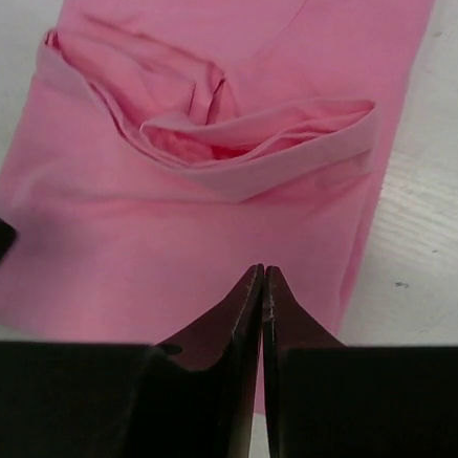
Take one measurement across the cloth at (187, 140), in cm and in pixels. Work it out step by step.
Actual size: about 23.6 cm
Edge pixels: (28, 96), (377, 193)
Apparent size = sqrt((377 - 28)^2 + (193 - 96)^2) = 362 px
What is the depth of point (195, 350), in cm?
7.5
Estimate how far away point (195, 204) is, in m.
0.256
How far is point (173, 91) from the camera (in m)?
0.252
